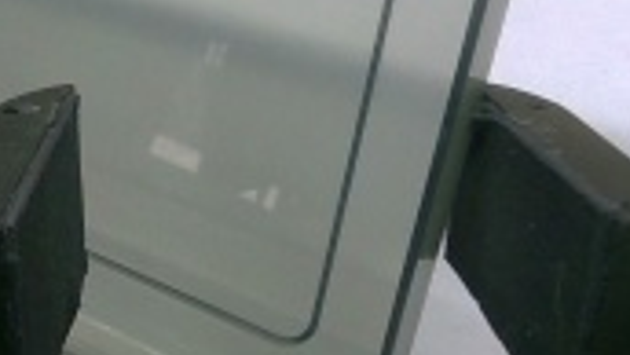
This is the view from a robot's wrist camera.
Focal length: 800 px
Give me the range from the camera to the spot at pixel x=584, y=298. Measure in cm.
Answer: Looks like 8.1 cm.
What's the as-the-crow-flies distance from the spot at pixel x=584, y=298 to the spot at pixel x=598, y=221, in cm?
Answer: It comes to 0.8 cm.
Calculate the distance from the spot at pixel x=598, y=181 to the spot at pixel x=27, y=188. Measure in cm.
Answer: roughly 5.8 cm
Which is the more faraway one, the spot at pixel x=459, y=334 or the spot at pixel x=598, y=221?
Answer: Probably the spot at pixel x=459, y=334.
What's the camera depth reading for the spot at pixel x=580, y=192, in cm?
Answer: 8.4 cm from the camera.
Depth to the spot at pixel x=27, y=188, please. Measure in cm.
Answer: Around 8.0 cm.
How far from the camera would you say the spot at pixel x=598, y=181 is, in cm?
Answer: 8.5 cm from the camera.
